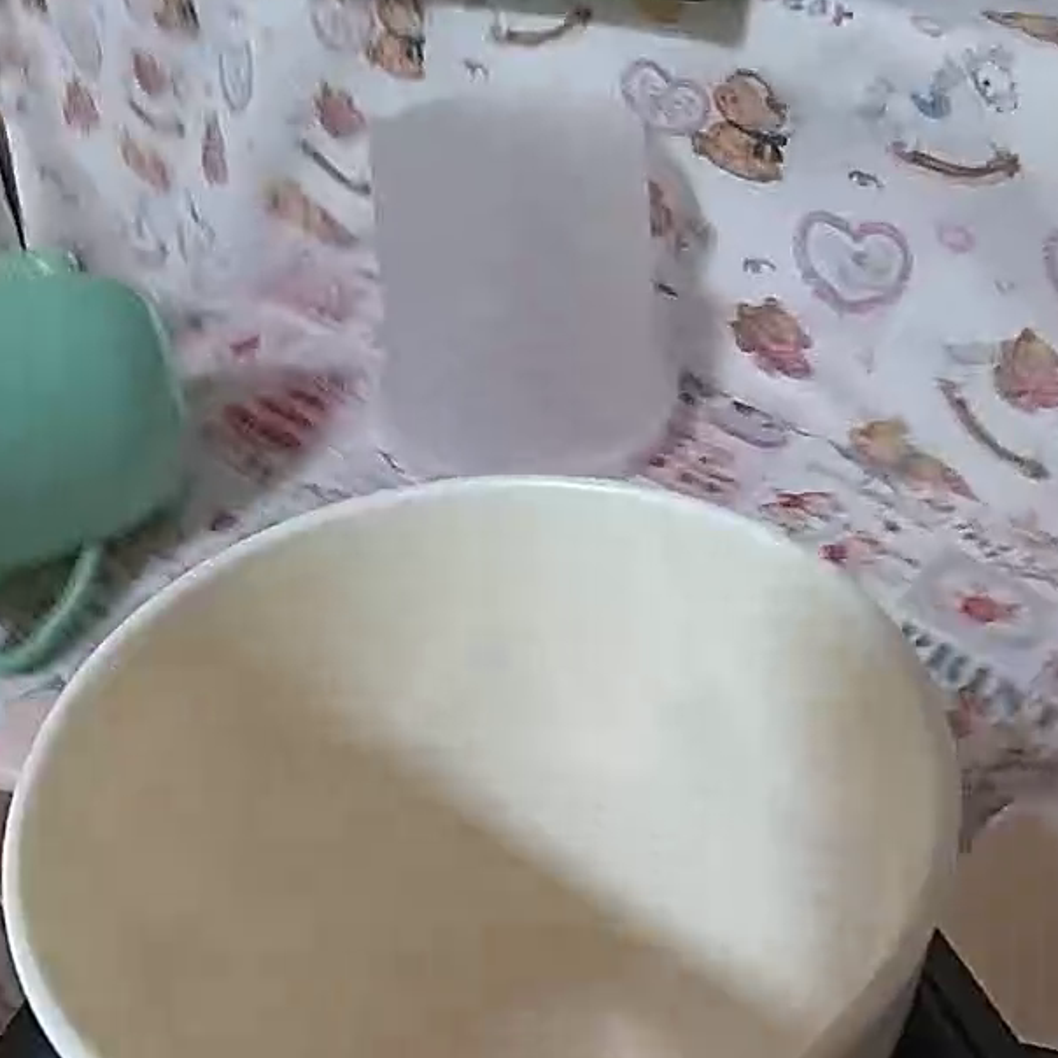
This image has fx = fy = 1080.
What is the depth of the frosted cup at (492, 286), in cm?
32.6
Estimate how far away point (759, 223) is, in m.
0.30
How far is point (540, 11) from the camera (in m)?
0.29
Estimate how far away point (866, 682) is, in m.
0.10
